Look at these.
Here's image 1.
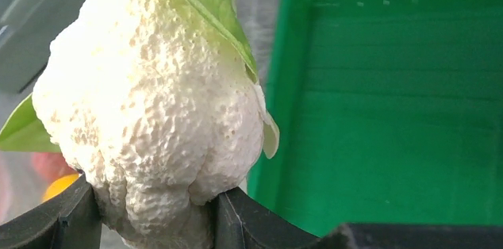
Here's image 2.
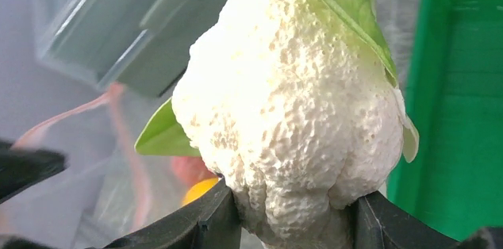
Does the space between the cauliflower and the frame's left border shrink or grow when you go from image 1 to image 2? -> grow
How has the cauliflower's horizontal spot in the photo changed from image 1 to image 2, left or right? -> right
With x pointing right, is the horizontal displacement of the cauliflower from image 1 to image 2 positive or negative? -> positive
